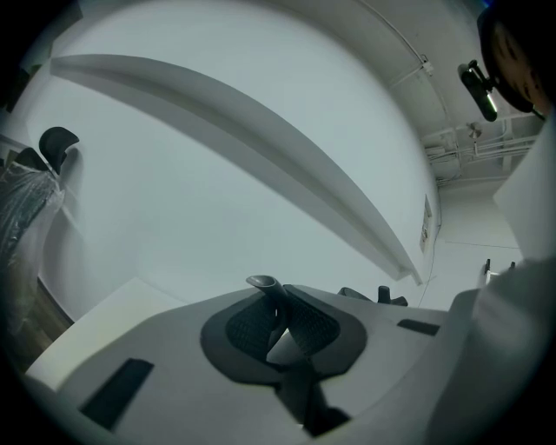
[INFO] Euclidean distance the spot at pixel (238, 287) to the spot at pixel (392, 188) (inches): 36.3
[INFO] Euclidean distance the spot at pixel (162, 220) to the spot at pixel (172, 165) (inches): 8.0
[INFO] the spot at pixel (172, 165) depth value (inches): 15.0
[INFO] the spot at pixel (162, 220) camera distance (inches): 14.9
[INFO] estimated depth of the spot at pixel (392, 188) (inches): 23.1
